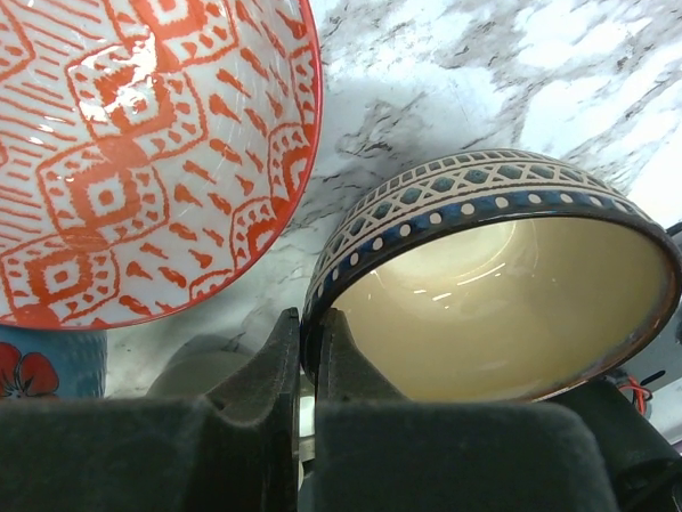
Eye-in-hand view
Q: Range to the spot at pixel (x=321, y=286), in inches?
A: 5
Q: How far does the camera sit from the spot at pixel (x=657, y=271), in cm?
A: 13
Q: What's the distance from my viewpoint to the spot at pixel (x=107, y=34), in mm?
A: 125
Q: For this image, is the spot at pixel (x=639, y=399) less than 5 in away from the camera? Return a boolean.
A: False
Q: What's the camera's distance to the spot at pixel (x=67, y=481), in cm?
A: 3
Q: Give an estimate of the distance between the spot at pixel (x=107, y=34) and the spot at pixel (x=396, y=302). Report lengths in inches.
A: 5
